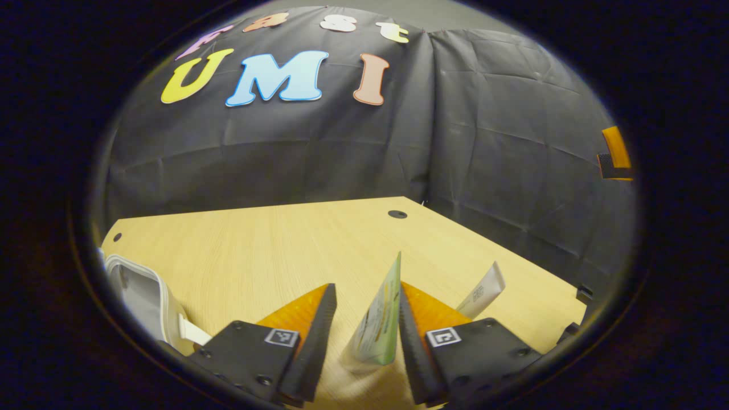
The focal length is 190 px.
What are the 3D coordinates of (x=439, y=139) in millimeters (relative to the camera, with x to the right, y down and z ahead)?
(412, -420, 860)

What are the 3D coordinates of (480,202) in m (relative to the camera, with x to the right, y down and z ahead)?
(0.536, -0.024, 0.707)

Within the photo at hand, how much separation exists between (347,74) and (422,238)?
2.704 ft

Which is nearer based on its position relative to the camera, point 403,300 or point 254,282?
point 403,300

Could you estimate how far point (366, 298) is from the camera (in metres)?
0.225

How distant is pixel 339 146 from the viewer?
72.1 centimetres

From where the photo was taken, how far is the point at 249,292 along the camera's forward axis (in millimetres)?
188

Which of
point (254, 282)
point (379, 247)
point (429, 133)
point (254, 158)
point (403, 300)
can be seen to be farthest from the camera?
point (429, 133)

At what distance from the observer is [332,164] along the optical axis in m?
0.734

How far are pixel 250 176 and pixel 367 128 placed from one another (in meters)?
0.553

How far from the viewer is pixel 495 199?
0.664 metres

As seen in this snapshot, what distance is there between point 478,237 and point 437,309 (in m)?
0.487

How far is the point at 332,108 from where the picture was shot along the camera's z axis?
2.117 feet

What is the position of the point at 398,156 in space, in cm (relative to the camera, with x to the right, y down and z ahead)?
(17.6, -29.0, 87.6)

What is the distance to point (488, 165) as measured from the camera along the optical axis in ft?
2.113

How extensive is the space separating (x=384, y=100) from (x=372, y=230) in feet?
2.363

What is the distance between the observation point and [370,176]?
83.6 cm

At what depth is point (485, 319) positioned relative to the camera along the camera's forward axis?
0.210ft

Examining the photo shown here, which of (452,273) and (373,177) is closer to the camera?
(452,273)

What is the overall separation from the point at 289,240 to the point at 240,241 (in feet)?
0.355

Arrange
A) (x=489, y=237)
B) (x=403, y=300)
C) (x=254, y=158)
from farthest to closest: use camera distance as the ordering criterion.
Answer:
(x=489, y=237), (x=254, y=158), (x=403, y=300)

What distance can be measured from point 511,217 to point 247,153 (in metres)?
1.179

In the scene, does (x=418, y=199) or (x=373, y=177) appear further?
(x=418, y=199)
